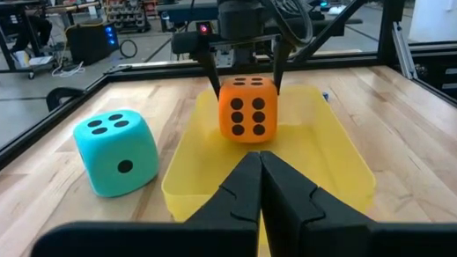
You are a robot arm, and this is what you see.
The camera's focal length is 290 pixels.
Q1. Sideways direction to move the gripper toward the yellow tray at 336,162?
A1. Right

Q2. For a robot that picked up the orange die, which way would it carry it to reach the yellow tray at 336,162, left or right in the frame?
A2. Right

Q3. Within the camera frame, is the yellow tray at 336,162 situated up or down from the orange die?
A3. Down

